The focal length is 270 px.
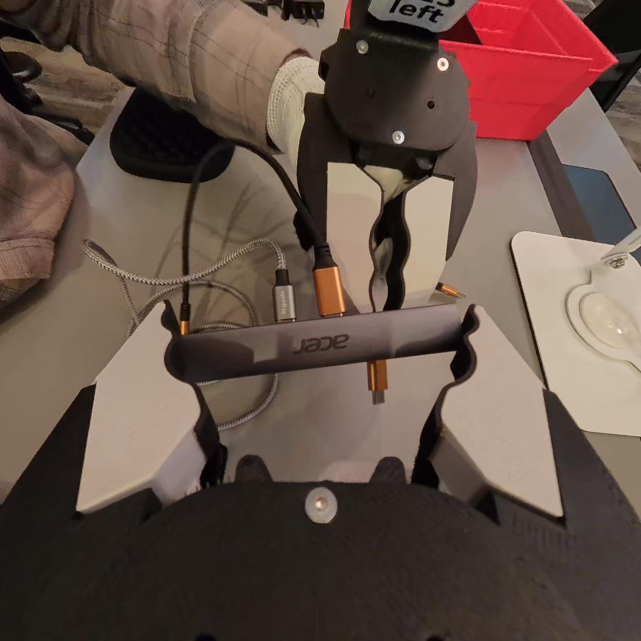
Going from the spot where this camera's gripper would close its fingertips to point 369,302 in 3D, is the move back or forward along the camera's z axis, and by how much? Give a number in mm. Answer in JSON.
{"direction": "back", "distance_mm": 22}

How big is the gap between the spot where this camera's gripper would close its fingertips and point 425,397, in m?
0.150

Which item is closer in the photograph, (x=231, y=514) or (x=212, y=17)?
(x=231, y=514)

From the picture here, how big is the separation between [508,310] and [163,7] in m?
0.398

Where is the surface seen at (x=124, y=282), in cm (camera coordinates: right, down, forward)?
(-17.6, -3.4, 24.2)

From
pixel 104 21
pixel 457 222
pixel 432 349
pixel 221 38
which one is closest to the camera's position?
pixel 432 349

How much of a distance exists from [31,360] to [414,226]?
0.961ft

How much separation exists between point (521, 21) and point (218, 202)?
56.5cm

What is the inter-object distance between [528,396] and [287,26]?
66.8 cm

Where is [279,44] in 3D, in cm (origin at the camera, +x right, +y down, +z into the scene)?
(-2.8, -19.3, 18.8)

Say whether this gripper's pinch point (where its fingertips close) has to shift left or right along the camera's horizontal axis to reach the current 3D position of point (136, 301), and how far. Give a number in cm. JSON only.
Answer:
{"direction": "left", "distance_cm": 16.4}

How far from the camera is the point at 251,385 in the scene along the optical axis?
22.3 cm

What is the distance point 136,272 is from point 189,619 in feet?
0.905

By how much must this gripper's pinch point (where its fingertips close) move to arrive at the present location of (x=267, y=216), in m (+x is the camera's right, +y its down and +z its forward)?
(-0.059, -0.100, 0.144)

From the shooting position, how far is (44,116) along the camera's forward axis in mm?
1293

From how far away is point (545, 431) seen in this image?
6.7 centimetres

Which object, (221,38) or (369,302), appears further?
(221,38)

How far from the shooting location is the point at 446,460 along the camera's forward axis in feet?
0.219

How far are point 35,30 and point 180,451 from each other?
390 mm

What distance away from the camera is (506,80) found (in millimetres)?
326

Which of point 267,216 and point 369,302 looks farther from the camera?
point 267,216

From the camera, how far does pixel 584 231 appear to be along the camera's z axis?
34.8 centimetres

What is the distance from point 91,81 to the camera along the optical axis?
1454 millimetres

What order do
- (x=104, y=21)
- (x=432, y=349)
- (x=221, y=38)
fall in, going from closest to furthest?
1. (x=432, y=349)
2. (x=221, y=38)
3. (x=104, y=21)

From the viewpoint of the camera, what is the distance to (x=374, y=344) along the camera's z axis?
0.114 metres

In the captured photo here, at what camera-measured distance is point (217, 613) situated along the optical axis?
0.038m

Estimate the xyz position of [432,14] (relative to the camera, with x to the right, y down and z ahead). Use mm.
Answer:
(47, -129, 114)
